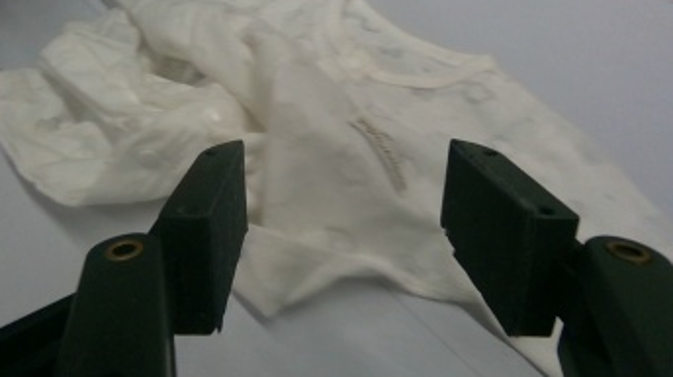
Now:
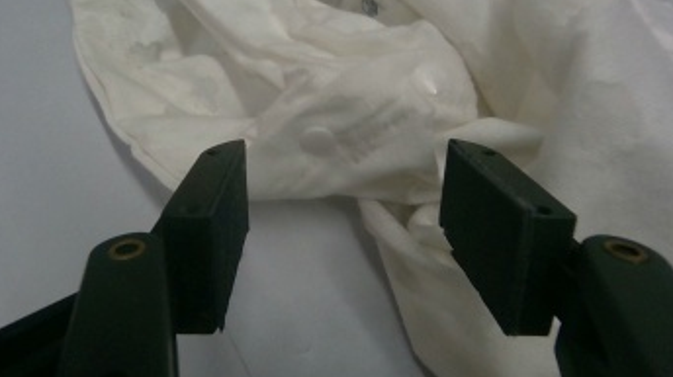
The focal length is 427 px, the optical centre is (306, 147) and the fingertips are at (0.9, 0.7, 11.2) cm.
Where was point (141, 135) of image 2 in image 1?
[42, 175]
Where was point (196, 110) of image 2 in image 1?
[83, 156]
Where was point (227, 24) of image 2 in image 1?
[96, 99]
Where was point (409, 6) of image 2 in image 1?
[209, 75]
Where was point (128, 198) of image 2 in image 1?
[36, 221]
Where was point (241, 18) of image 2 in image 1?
[106, 94]
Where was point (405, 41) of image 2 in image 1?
[203, 95]
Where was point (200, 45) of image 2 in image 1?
[86, 116]
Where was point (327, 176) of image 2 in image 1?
[161, 182]
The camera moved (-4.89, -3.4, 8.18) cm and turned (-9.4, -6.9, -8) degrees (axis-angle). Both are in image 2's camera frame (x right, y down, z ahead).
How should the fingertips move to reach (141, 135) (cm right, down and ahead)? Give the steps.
Match in image 1: (42, 175)
Lens distortion: small
Without the rotation = (42, 175) rotated by (9.4, 6.9, 8) degrees = (110, 74)
Parallax in y = 74 − 135 = -61 px
Pixels from centre = 74 − 147 = -73 px
Depth = (focal length × move down − pixels from centre × move ahead) / parallax = (427 × (-3.4) − (-73) × 8.18) / (-61) = (-1451.8 − (-597.14)) / (-61) = -854.66 / (-61) = 14.0 cm
Right of the camera = (x − centre x) × depth / focal length = (141 − 306) × 14.0 / 427 = -5.4 cm
Down from the camera = (y − centre y) × depth / focal length = (135 − 147) × 14.0 / 427 = -0.4 cm
From the fingertips = (right, down, depth) − fingertips = (-5.4, -0.4, 14.0) − (0.9, 0.7, 11.2) = (-6.3, -1.1, 2.8) cm
Between the fingers? no
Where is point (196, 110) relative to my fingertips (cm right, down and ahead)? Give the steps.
Match in image 1: (83, 156)
Lens distortion: small
Without the rotation = (83, 156) rotated by (9.4, 6.9, 8) degrees = (148, 60)
Parallax in y = 60 − 110 = -50 px
Pixels from centre = 60 − 147 = -87 px
Depth = (focal length × move down − pixels from centre × move ahead) / parallax = (427 × (-3.4) − (-87) × 8.18) / (-50) = (-1451.8 − (-711.66)) / (-50) = -740.14 / (-50) = 14.8 cm
Right of the camera = (x − centre x) × depth / focal length = (196 − 306) × 14.8 / 427 = -3.8 cm
Down from the camera = (y − centre y) × depth / focal length = (110 − 147) × 14.8 / 427 = -1.3 cm
From the fingertips = (right, down, depth) − fingertips = (-3.8, -1.3, 14.8) − (0.9, 0.7, 11.2) = (-4.7, -2.0, 3.6) cm
Between the fingers? no
